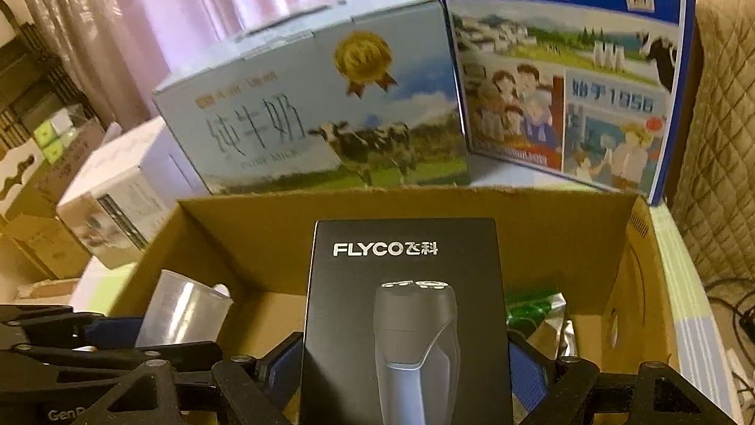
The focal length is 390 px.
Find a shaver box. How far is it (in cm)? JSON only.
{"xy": [404, 362], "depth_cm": 12.1}
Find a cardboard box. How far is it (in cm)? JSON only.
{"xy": [129, 185], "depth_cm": 36.2}
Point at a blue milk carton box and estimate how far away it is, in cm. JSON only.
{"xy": [341, 94], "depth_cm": 31.4}
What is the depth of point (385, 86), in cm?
31.1
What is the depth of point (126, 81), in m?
1.202
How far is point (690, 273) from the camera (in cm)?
27.7
